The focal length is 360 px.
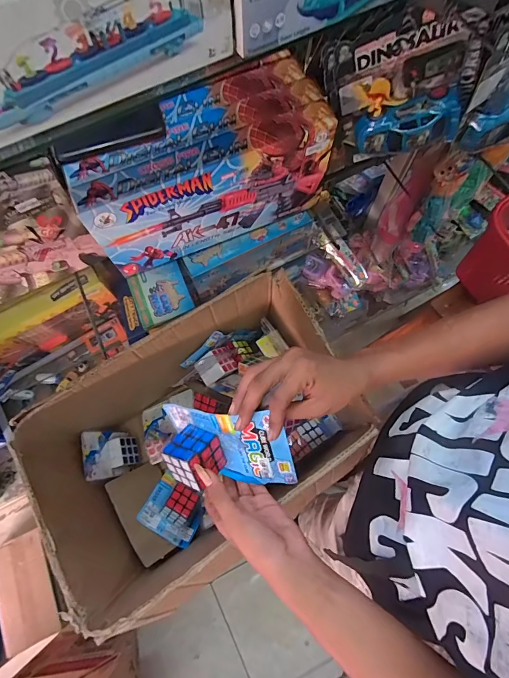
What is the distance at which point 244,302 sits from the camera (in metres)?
0.63

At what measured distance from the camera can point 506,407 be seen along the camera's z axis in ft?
1.11

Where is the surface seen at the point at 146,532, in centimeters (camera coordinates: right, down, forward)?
(-20.2, 36.2, 66.4)

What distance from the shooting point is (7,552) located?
1.02 m

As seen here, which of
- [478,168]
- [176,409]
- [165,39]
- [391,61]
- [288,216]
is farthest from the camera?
[478,168]

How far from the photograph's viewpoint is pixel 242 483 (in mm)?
478

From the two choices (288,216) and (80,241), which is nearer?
(80,241)

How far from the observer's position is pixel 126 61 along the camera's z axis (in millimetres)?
277

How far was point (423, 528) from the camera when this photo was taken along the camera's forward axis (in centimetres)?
33.7

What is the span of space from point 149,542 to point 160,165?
0.65 m

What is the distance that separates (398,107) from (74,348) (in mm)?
829

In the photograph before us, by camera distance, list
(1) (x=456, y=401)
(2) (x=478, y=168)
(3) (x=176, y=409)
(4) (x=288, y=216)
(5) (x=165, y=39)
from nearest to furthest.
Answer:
1. (5) (x=165, y=39)
2. (1) (x=456, y=401)
3. (3) (x=176, y=409)
4. (4) (x=288, y=216)
5. (2) (x=478, y=168)

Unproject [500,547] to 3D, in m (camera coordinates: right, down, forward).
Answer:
(0.173, 0.147, 0.255)

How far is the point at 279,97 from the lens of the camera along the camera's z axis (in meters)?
0.57

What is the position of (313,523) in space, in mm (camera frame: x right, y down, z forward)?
(130, 408, 793)

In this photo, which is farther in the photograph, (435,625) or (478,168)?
(478,168)

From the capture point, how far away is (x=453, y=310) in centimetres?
87.3

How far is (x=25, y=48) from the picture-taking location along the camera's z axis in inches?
9.50

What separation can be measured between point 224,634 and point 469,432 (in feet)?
4.37

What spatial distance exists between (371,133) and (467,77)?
0.15m

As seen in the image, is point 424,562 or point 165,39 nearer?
point 165,39

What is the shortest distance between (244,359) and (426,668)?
496mm

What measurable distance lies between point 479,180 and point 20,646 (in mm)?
1876
